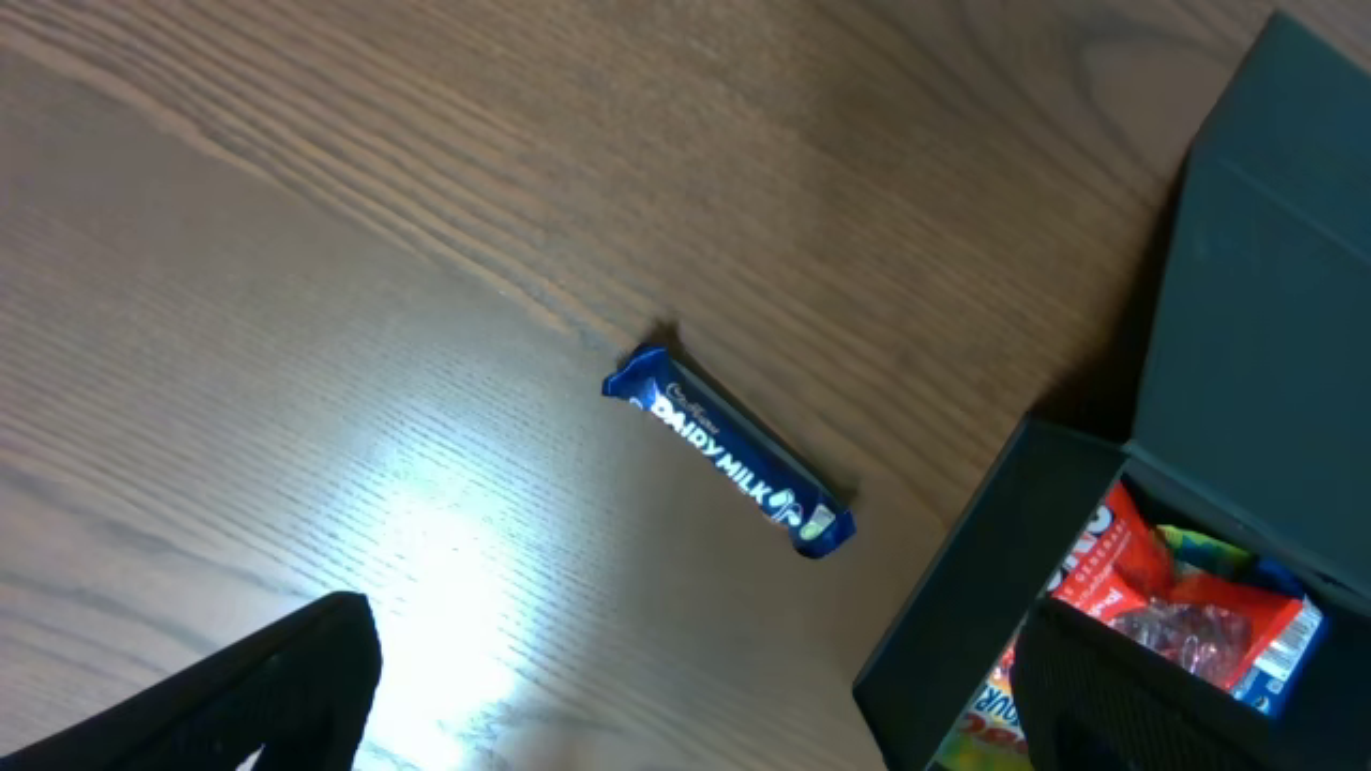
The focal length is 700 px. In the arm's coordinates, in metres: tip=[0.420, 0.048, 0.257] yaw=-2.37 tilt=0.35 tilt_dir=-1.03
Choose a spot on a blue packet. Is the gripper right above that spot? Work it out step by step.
Blue packet: at (654, 382)
Spot straight below the gripper: (644, 400)
Gap right in the picture ≈ 0.005 m
Gap up in the picture ≈ 0.009 m
Picture right, in the arm's axes = (cos(yaw), sin(yaw)) = (cos(-2.37), sin(-2.37)) = (-0.717, -0.697)
Picture up, in the arm's axes = (-sin(yaw), cos(yaw)) = (0.697, -0.717)
Move = gap right · picture right + gap up · picture up = 0.005 · (-0.717, -0.697) + 0.009 · (0.697, -0.717) = (0.003, -0.010) m
Goal = tip + move = (0.420, 0.048) + (0.003, -0.010) = (0.423, 0.038) m
Distance to move = √(0.003² + (-0.010)²) = 0.010 m
Lined up (within 0.02 m)? 0.010 < 0.02, so yes
